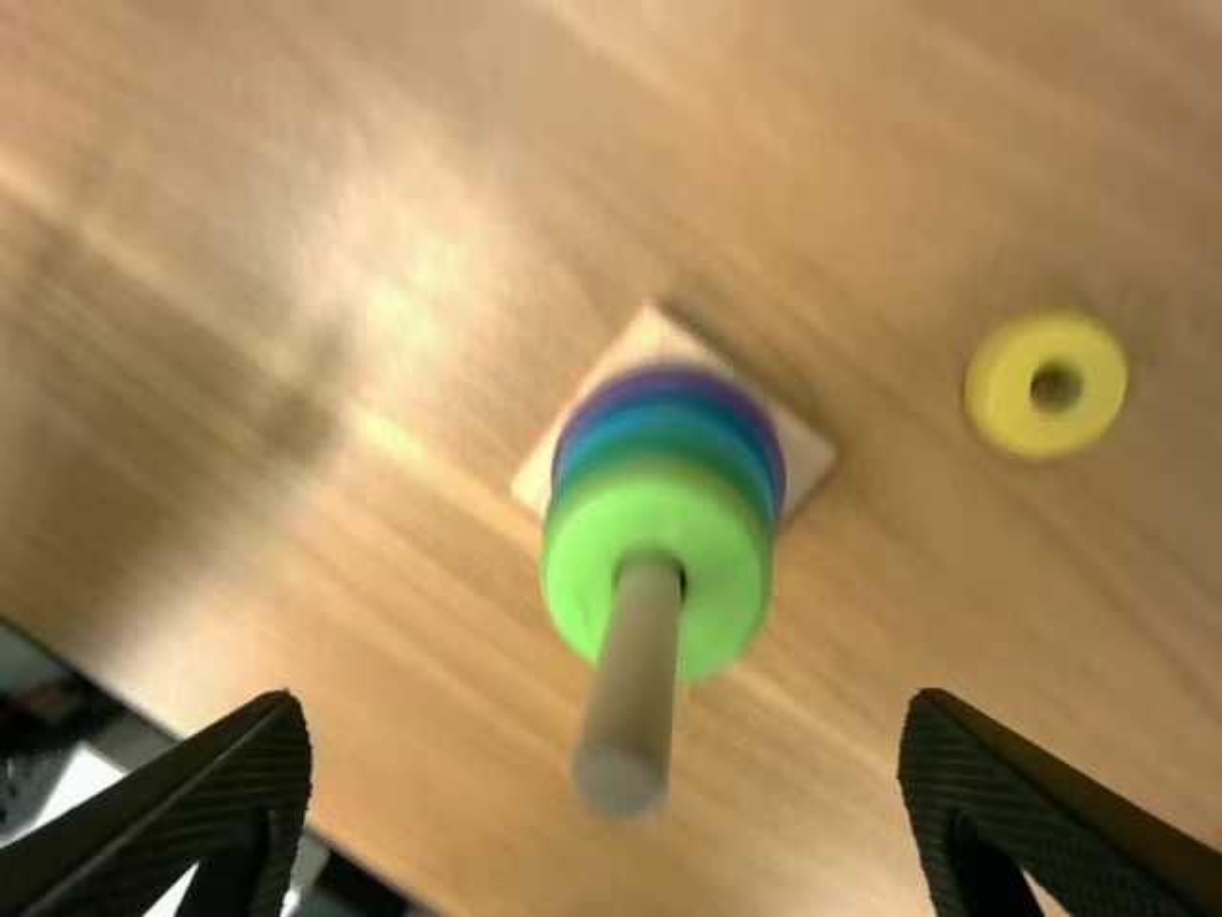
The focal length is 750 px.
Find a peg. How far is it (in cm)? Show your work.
Pixel: (634, 677)
Opposite edges: (593, 680), (674, 688)
Size in the image = √((674 - 593)² + (688 - 680)²) = 81 px
True size ≈ 1.4 cm
Distance = focal length × true size / size in the image = 750 × 1.4 / 81 = 13.0 cm
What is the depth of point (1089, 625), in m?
0.276
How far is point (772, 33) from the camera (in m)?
0.242
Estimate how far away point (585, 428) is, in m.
0.218
